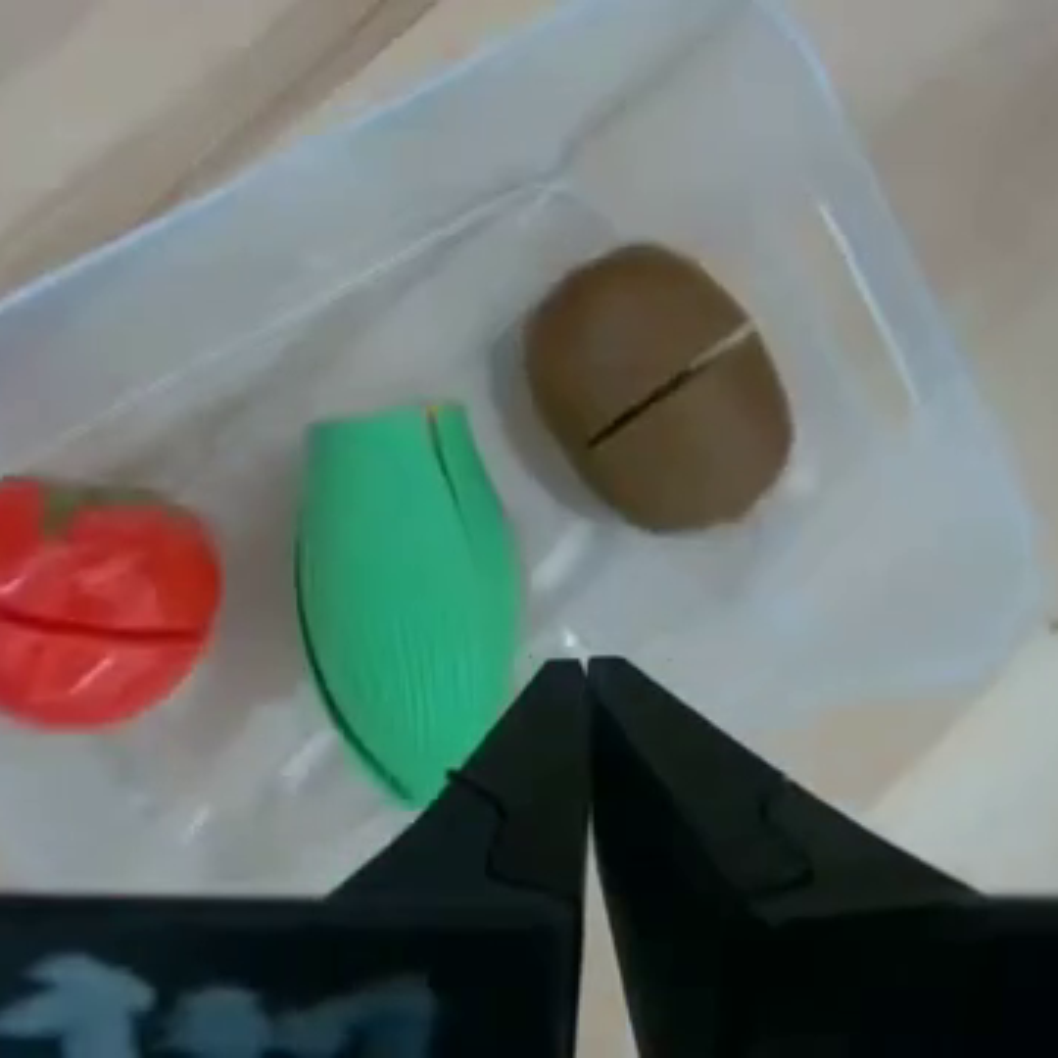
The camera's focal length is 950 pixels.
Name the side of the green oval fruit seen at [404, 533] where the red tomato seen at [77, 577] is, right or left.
left
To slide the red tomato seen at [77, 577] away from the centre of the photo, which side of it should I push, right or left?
right
